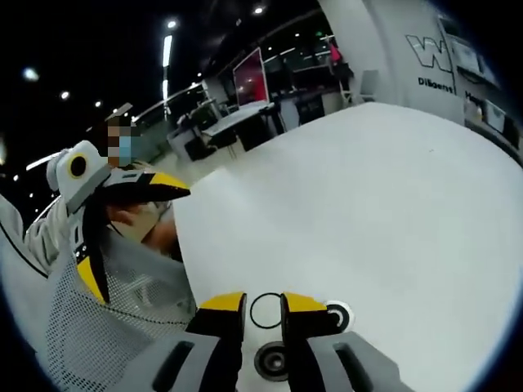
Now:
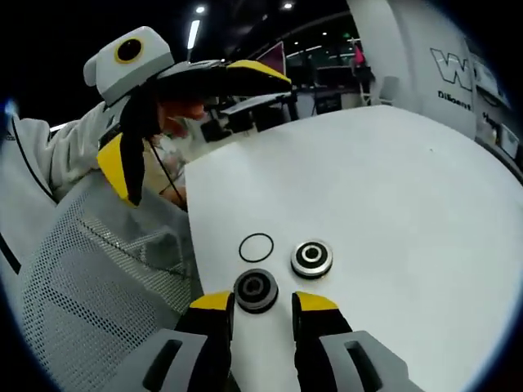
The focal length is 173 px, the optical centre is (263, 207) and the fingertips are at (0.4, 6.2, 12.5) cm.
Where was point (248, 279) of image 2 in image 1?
[268, 355]
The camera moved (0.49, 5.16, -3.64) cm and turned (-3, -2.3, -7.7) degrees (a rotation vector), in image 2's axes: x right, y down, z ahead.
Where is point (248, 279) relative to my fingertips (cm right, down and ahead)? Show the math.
Same point in image 1: (268, 355)
Lens distortion: too large to triangulate
Estimated depth ~ 15.3 cm
Right of the camera ~ -1.4 cm
Down from the camera ~ 6.9 cm
From the fingertips = (right, down, depth) - fingertips = (-1.4, 6.9, 15.3) - (0.4, 6.2, 12.5) = (-1.8, 0.7, 2.8) cm
Between the fingers? no
